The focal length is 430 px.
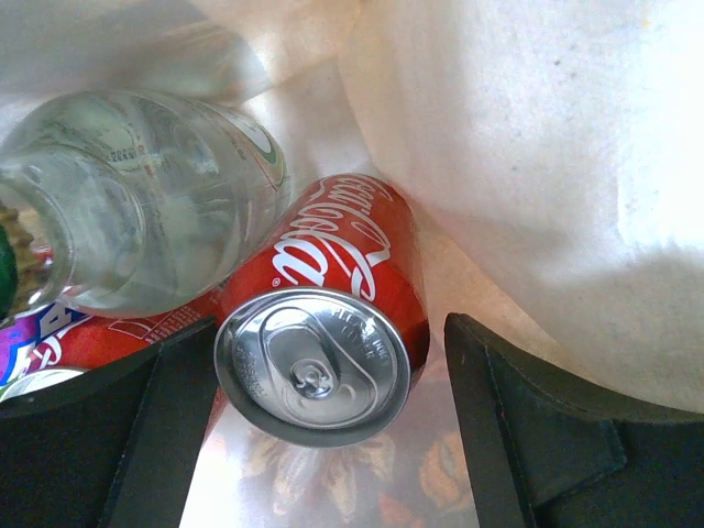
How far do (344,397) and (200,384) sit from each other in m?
0.042

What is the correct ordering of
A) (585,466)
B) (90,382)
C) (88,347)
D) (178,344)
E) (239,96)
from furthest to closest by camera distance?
(239,96) > (88,347) > (178,344) > (90,382) > (585,466)

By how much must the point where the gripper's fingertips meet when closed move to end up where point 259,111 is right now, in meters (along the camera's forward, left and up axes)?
(0.058, 0.039, 0.095)

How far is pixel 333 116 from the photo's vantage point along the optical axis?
0.204 meters

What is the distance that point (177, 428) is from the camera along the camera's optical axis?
108 mm

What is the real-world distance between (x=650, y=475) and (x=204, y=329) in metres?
0.110

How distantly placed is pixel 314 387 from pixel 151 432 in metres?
0.046

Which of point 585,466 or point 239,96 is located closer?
point 585,466

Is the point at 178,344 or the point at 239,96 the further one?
the point at 239,96

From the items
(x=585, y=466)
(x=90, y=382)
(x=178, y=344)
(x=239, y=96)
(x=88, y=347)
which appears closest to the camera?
(x=585, y=466)

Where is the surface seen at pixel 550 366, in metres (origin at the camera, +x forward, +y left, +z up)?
(0.096, -0.044, -0.022)

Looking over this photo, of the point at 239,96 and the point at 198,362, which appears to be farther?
the point at 239,96

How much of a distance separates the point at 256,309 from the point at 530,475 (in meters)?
0.076

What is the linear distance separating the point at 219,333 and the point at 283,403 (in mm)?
30

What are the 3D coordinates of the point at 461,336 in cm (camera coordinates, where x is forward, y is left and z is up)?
(12.9, -3.2, -2.0)

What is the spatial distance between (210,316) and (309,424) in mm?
46

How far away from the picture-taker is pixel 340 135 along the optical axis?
206 mm

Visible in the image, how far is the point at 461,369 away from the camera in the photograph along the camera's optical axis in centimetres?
12.8

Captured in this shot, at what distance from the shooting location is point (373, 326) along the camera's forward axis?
11.8 centimetres

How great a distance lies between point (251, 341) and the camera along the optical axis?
0.398ft

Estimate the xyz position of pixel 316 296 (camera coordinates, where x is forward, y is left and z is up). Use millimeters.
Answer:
(118, 11, -7)

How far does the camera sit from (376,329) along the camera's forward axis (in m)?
0.118

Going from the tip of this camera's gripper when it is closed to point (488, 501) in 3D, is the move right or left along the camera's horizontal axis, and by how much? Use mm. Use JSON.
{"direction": "right", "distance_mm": 40}

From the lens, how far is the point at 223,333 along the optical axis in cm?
11.7

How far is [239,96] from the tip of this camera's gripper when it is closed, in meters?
0.126

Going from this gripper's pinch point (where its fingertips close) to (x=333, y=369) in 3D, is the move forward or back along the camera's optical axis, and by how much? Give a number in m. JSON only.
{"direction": "back", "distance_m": 0.026}

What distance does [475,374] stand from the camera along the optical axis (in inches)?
4.53
